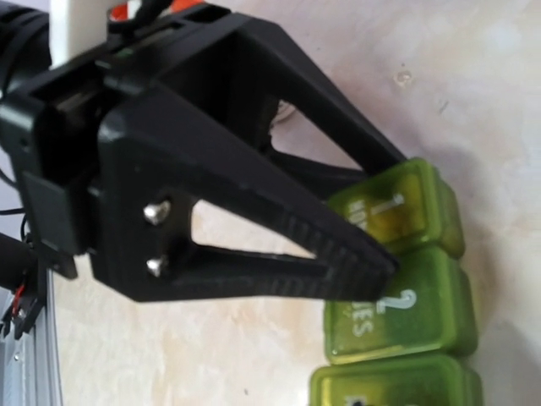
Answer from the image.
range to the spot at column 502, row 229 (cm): 12.1
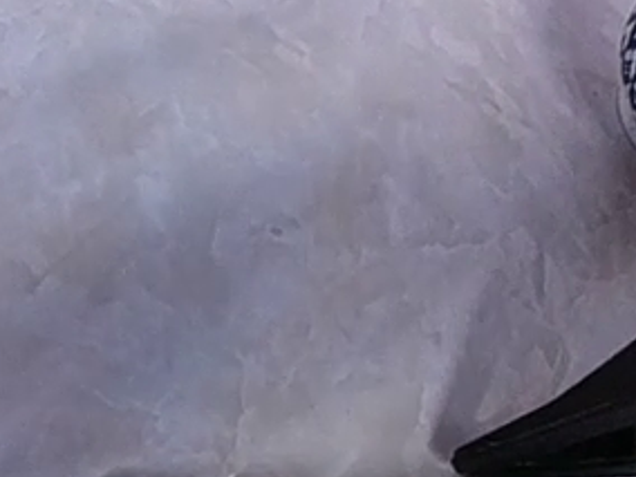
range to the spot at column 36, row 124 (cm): 20.5
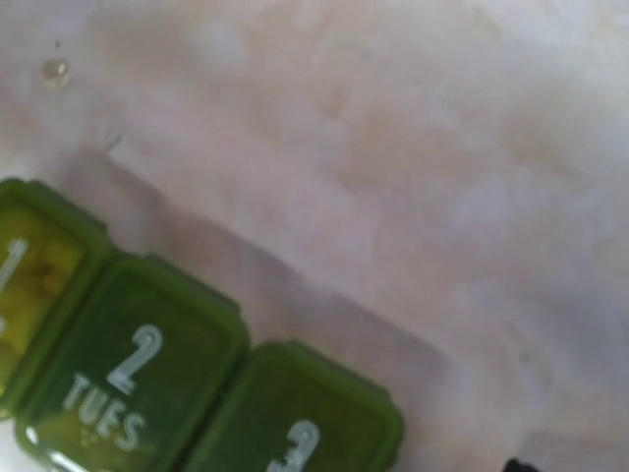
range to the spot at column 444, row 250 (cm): 11.3
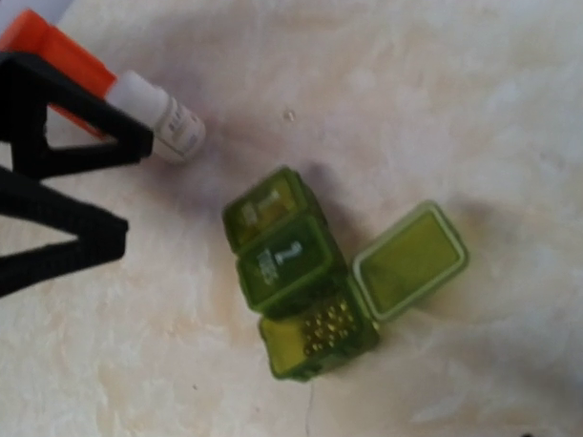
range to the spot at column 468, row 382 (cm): 15.7
